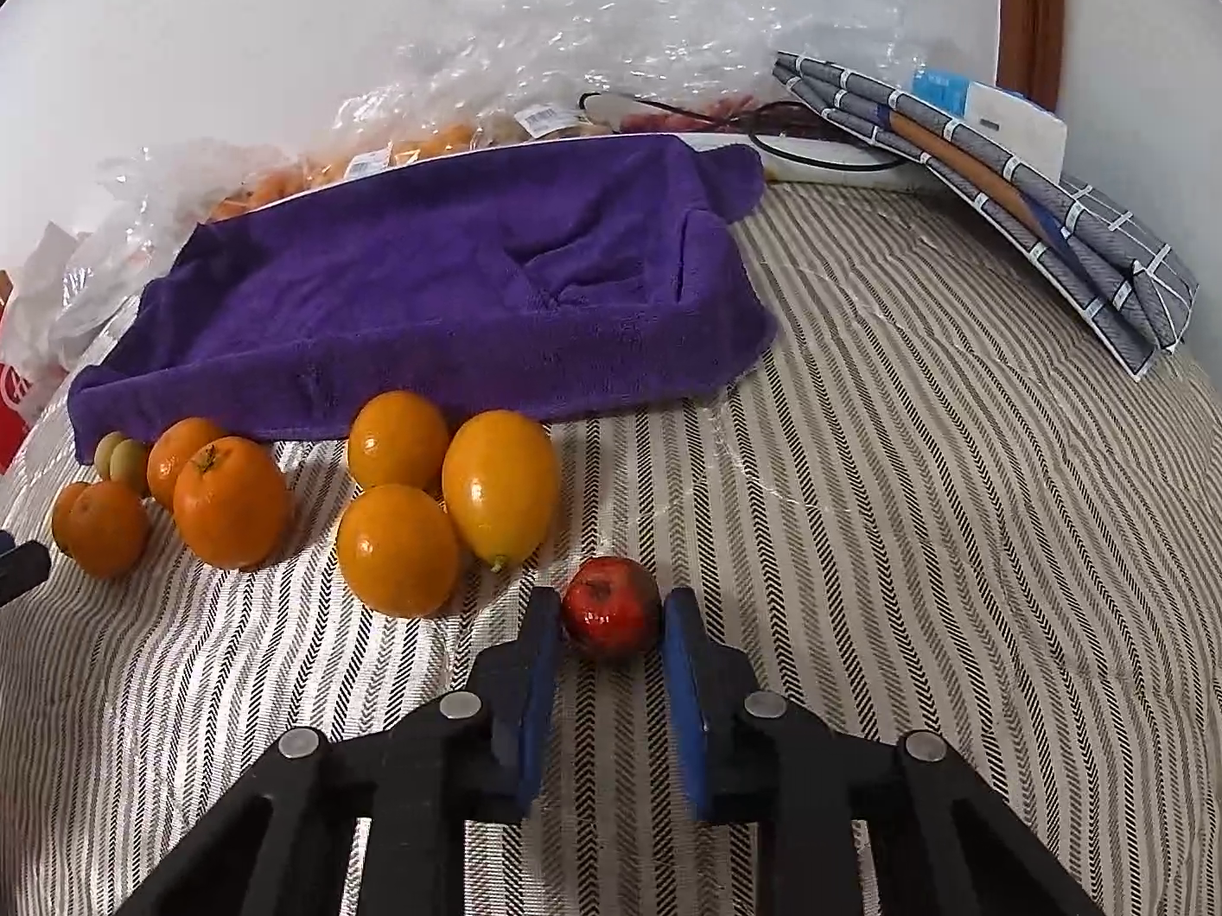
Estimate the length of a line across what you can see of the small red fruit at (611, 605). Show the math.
Real size ~ 2.4 cm
Edges: (611, 556), (611, 660)
Size in pixels = 660 - 556 = 104 px
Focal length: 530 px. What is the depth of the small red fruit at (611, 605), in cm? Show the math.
Depth = focal length * real size / size in pixels = 530 * 2.4 / 104 = 12.2 cm
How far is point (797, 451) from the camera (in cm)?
15.7
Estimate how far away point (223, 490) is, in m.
0.13
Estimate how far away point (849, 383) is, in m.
0.18
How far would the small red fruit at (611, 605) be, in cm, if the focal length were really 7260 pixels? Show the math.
Depth = focal length * real size / size in pixels = 7260 * 2.4 / 104 = 167.5 cm
